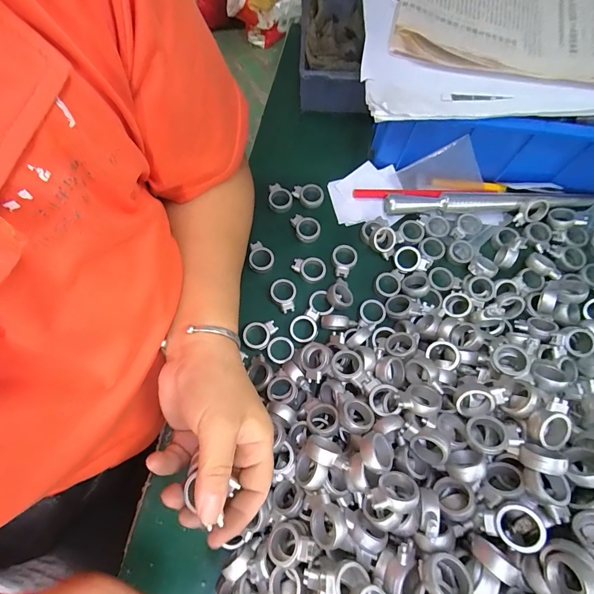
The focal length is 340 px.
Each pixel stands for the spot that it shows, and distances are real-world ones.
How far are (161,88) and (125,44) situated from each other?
0.094 ft

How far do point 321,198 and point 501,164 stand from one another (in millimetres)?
189

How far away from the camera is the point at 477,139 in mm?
353

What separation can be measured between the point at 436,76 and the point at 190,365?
345mm

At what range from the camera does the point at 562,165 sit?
371 mm

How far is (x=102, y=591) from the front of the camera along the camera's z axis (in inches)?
6.90

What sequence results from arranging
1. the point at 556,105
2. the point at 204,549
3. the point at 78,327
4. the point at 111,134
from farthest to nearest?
the point at 556,105 > the point at 204,549 > the point at 78,327 > the point at 111,134

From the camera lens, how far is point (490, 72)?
0.337 meters

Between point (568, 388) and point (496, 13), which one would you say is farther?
point (496, 13)

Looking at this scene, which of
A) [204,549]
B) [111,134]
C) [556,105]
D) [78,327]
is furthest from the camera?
[556,105]

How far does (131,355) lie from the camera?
8.75 inches

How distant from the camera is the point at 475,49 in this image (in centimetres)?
33.5

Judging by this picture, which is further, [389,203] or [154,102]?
[389,203]

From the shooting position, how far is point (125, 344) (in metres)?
0.215

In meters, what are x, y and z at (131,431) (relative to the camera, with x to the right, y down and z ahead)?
(-0.147, 0.120, 0.291)

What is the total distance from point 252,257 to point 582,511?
12.39 inches

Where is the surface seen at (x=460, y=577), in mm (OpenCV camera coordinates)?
(96, 166, 199)

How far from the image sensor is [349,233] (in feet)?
1.254

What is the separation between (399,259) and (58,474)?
0.337m

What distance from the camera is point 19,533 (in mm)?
300

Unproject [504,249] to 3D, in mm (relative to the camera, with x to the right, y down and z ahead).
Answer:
(210, -47, 364)

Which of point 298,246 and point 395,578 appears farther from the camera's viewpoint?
point 298,246

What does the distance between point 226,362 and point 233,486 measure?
0.083 meters
